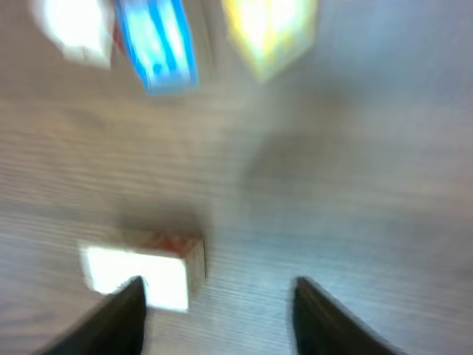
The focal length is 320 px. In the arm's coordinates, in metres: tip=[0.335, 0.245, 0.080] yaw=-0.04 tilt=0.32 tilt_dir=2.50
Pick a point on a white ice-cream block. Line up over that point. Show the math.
White ice-cream block: pixel (160, 255)
Going straight down, the gripper lands at: (260, 201)
Error right in the image ≈ -0.049 m
Error up in the image ≈ -0.027 m
Image right, in the arm's axes = (cos(yaw), sin(yaw)) = (cos(-0.04), sin(-0.04)) = (0.999, -0.040)
Image up, in the arm's axes = (-sin(yaw), cos(yaw)) = (0.040, 0.999)
Move = error right × image right + error up × image up = -0.049 × (0.999, -0.040) + (-0.027) × (0.040, 0.999) = (-0.050, -0.025) m
Target = tip + move = (0.335, 0.245) + (-0.050, -0.025) = (0.285, 0.220) m
Distance to move = √((-0.050)² + (-0.025)²) = 0.056 m
Lined up to begin with (within 0.02 m)? 0.056 ≥ 0.02, so no
